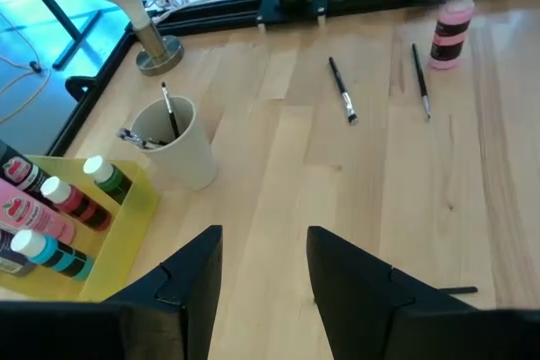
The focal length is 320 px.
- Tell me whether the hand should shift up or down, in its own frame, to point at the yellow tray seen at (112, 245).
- Move down.
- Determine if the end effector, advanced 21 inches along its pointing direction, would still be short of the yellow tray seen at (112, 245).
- no
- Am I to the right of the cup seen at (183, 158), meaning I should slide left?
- yes
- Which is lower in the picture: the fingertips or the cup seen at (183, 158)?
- The fingertips are lower in the picture.
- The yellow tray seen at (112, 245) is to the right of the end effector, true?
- no
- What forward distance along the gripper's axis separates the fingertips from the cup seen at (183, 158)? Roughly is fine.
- Roughly 0.26 metres ahead of the tips.
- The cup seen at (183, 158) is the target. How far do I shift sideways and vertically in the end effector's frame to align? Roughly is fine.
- Move the gripper 0.07 metres left and 0.04 metres down.
